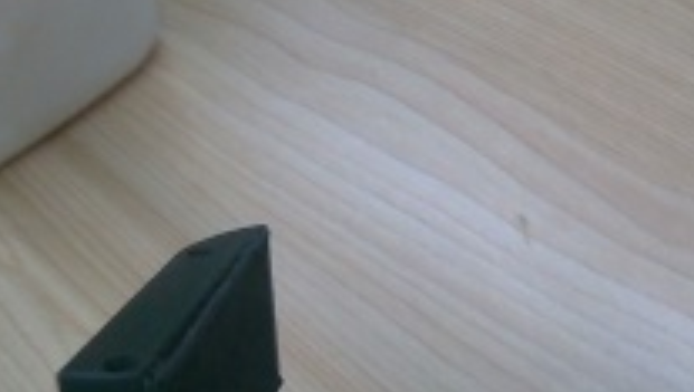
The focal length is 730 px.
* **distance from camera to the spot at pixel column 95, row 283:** 21.6 centimetres
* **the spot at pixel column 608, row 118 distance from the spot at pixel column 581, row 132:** 1.1 centimetres
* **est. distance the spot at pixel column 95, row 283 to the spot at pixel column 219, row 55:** 8.9 centimetres
